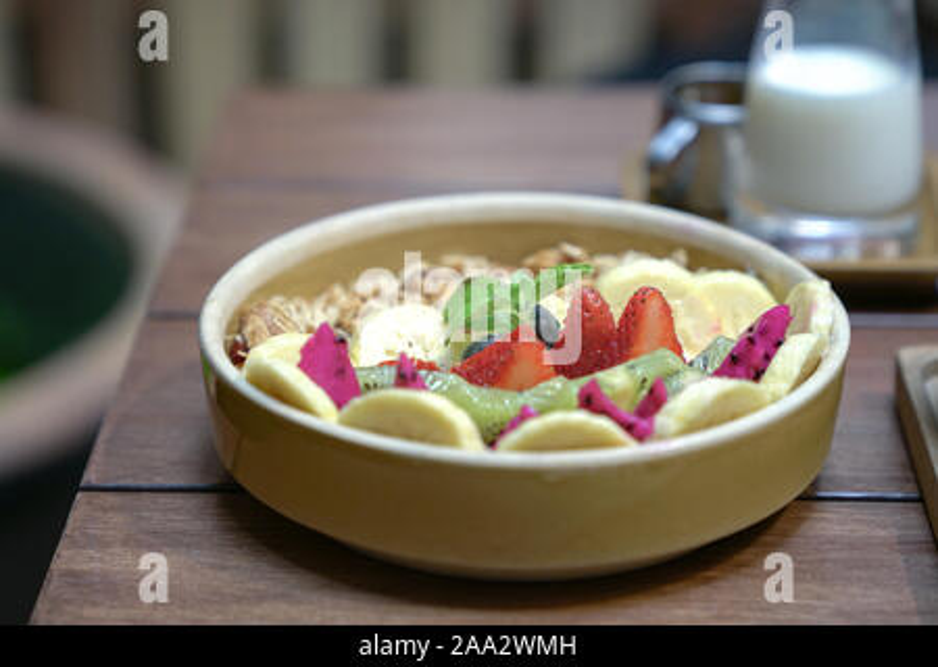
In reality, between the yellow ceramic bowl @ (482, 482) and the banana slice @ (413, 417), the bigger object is the yellow ceramic bowl.
